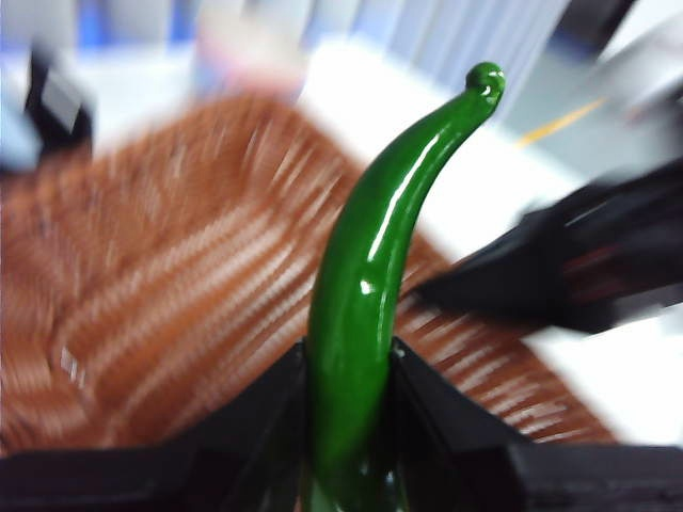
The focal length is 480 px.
distance from the spot at pixel (565, 284) to the glossy dark green curved cucumber at (368, 278)? (Unit: centimetres) Leave out the unit.
=> 12.6
how far between the spot at pixel (398, 466) and the spot at pixel (233, 447)
(Unit: centimetres) Leave out the unit.
=> 5.1
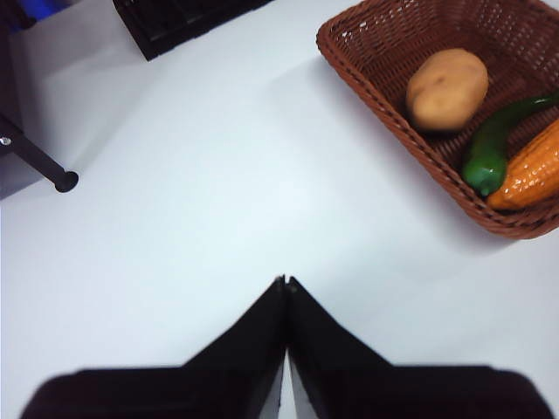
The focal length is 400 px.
distance from the table at (218, 201) to the spot at pixel (11, 135)? (Unit: centimetres) Leave out the unit.
=> 20.6
how far between the spot at pixel (511, 133) and the spot at pixel (521, 346)
(Unit: centimetres) Leave out the unit.
=> 18.9
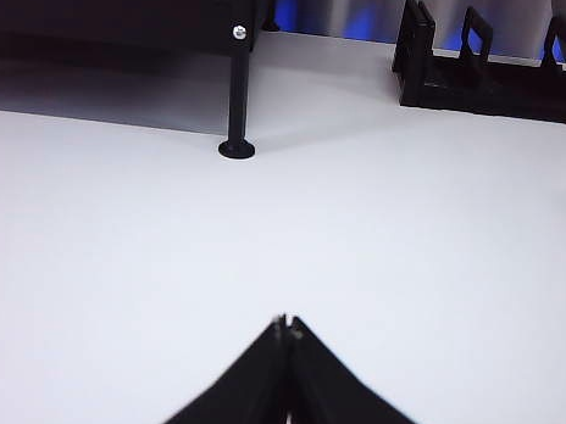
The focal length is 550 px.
distance from the shelf leg at (239, 89) to the spot at pixel (237, 328)? (Unit: centimetres) Leave out the unit.
=> 18.7
how far between the spot at pixel (128, 176) and the spot at pixel (247, 226)
(Unit: centimetres) Leave out the unit.
=> 10.0
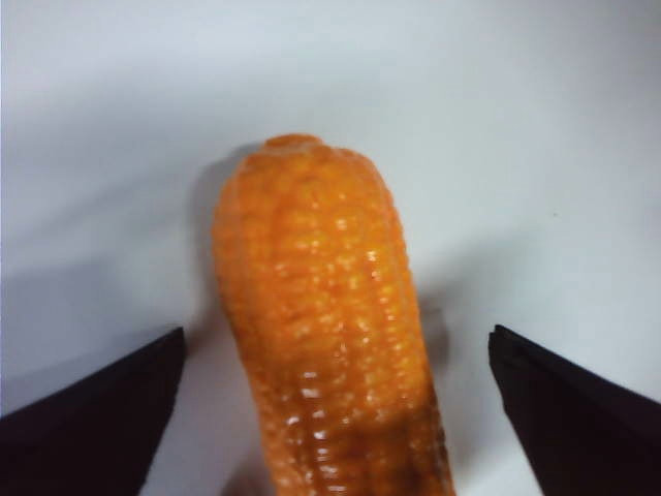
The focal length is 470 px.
distance from the spot at pixel (558, 361) to the orange-yellow corn at (331, 342)? (Unit: centimetres) Leave out the unit.
=> 5.4
how far between the spot at pixel (498, 29) and the spot at pixel (195, 95)
(Unit: centimetres) Leave out the unit.
=> 11.7
